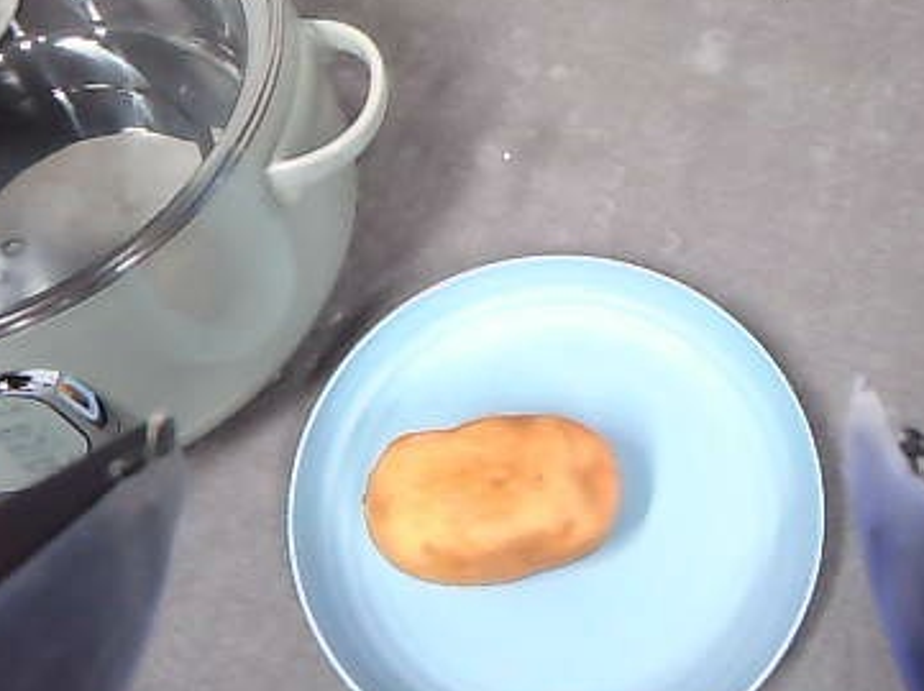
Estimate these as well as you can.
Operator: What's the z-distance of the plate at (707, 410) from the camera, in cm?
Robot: 46.2
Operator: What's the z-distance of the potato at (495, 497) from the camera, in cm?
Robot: 39.9
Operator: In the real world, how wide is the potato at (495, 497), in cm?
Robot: 5.8
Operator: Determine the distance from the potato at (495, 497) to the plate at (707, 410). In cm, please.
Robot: 10.7
